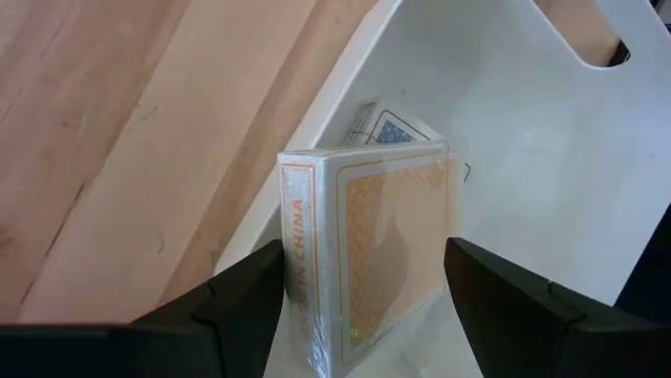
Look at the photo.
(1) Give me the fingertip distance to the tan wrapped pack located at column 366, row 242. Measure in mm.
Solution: Approximately 9 mm.
